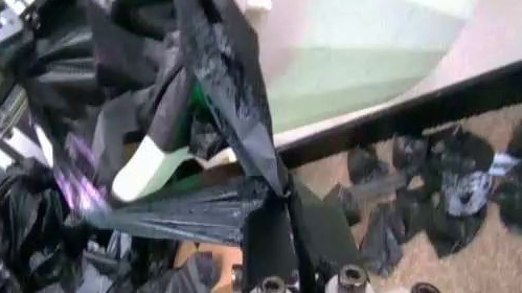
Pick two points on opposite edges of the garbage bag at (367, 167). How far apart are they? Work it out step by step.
True span ≈ 5.7 cm
Opposite edges: (360, 147), (371, 179)
Span in pixels = √((371 − 360)² + (179 − 147)²) = 34 px
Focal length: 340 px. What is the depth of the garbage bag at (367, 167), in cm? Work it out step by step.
Distance = focal length × true span ÷ span in pixels = 340 × 5.7 ÷ 34 = 57.0 cm
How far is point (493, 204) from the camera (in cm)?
40.5
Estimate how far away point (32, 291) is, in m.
0.717
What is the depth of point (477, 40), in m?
0.408
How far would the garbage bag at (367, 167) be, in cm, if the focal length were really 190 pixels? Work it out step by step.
Distance = focal length × true span ÷ span in pixels = 190 × 5.7 ÷ 34 = 31.9 cm
